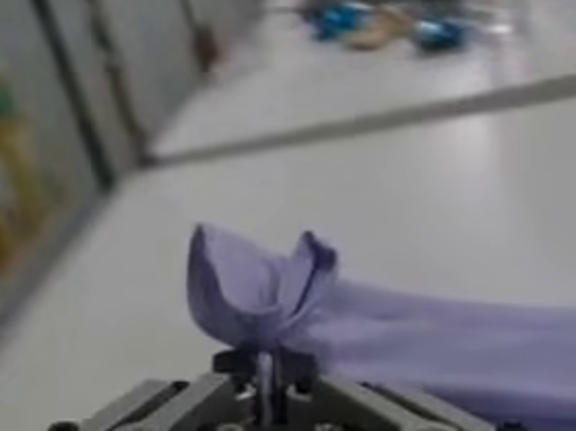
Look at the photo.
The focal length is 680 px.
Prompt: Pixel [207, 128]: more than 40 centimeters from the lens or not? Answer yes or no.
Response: yes

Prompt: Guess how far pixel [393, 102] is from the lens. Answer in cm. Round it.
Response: 67 centimeters

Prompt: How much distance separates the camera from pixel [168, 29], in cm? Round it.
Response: 276 centimeters

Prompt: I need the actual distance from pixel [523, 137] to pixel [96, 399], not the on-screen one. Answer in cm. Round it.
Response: 36 centimeters

